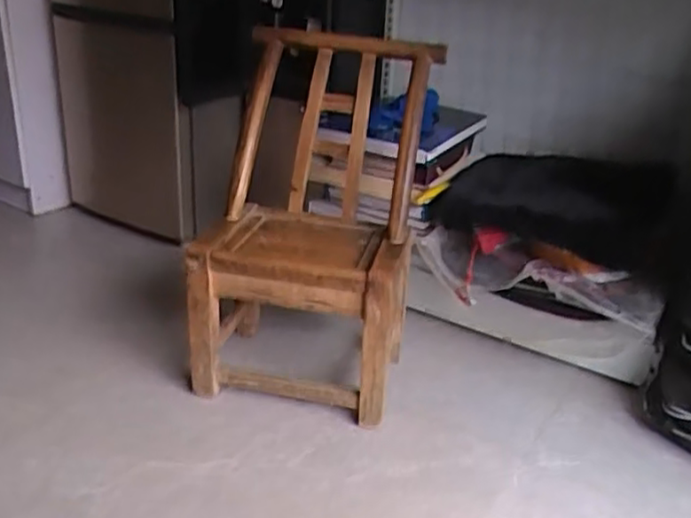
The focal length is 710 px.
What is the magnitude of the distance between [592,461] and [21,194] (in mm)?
1814

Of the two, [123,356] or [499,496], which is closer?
[499,496]

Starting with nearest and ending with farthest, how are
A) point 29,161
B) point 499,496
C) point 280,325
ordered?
point 499,496
point 280,325
point 29,161

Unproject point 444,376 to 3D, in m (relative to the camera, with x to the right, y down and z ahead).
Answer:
(0.217, 0.256, 1.540)

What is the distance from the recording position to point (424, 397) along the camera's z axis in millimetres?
1493

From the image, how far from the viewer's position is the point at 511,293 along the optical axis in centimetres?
145.2

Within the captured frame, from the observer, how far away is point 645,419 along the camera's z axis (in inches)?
53.67

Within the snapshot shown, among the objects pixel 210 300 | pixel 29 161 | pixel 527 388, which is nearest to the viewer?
pixel 210 300

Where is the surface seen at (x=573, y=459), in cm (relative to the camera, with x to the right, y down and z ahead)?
(40.9, 36.0, 126.6)

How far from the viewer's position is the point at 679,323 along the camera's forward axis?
1.274m

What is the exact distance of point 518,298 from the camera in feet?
4.752

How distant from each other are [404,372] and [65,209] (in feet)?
4.193

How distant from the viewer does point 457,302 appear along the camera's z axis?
1.558 m

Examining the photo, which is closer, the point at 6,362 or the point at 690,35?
the point at 690,35

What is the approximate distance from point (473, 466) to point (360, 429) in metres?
0.228

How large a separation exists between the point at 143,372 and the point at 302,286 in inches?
18.80

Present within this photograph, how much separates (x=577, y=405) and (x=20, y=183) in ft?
5.714

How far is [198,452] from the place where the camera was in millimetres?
1291

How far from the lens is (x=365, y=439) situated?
1.331 meters

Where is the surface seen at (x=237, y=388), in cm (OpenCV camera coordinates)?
(-21.8, 26.2, 142.5)

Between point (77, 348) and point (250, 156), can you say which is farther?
point (77, 348)

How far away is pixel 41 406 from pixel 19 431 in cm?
6.4

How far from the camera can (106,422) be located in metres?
1.396
